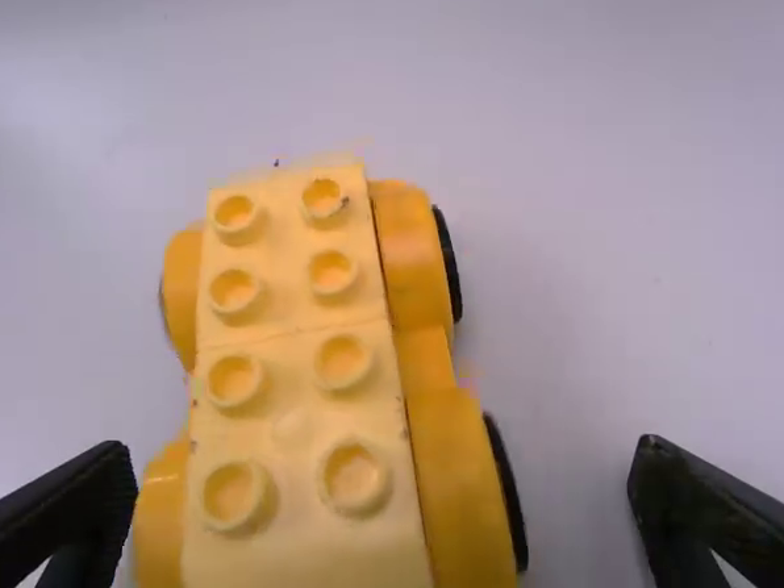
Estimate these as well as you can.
I need the distance from the fingertips to the car @ <309, 392>. Roughly 1.1 inches.
